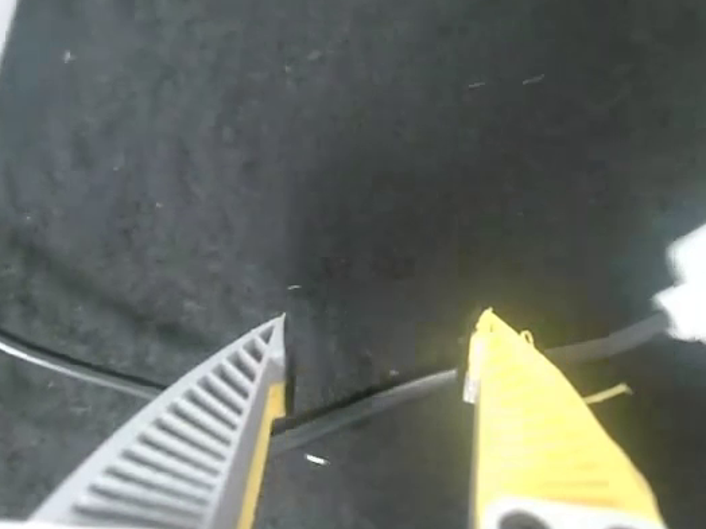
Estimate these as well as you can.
The estimated depth of the spot at (245, 80) from the camera is 12.9 cm.
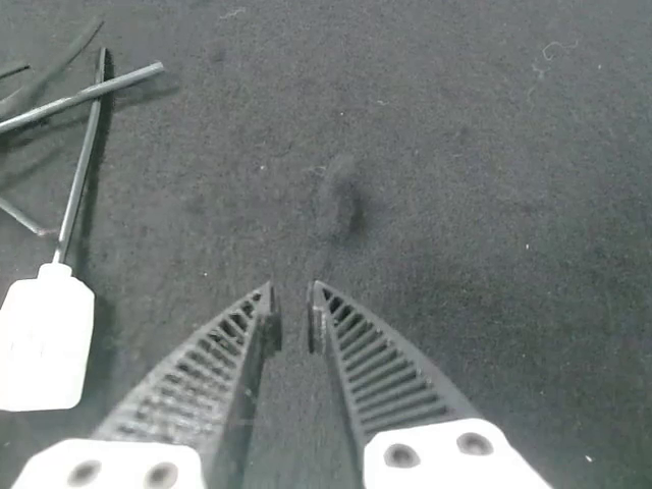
The estimated depth of the white plug at (41, 341) from the camera is 17.9 cm.
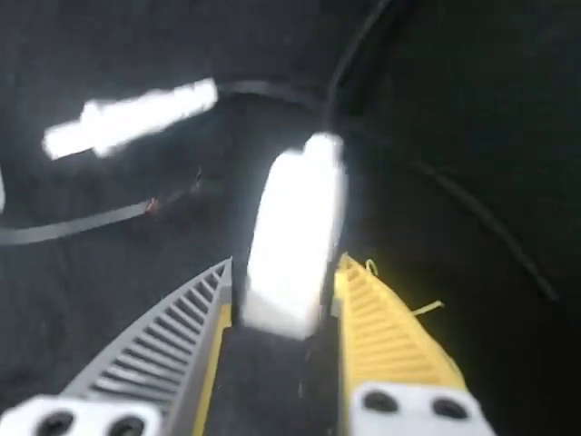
The estimated depth of the spot at (522, 343) from the camera is 12.6 cm.
